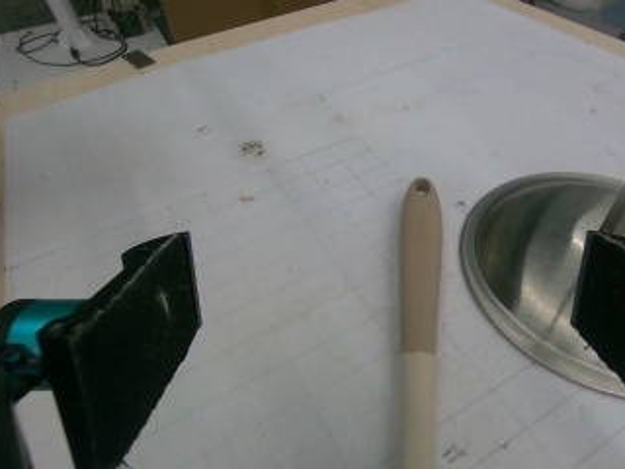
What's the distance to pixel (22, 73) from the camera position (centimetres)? 183.8 centimetres
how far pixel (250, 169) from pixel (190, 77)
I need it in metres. 0.166 metres
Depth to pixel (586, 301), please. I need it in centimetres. 8.7 centimetres
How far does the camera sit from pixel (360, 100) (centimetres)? 35.5 centimetres
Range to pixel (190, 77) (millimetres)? 413 millimetres
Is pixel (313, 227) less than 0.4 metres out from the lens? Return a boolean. true
